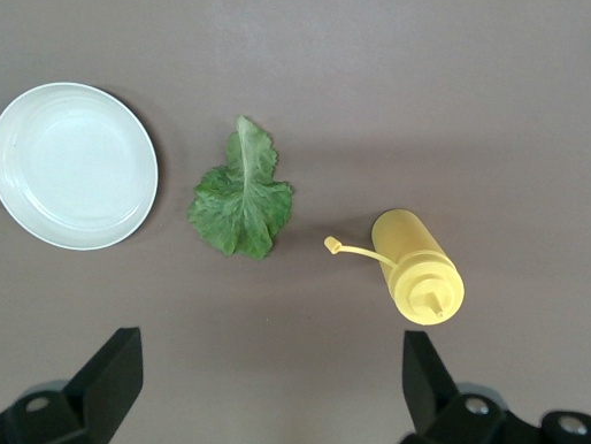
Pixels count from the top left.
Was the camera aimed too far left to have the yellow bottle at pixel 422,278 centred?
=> yes
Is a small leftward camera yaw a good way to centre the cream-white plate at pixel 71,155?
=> yes
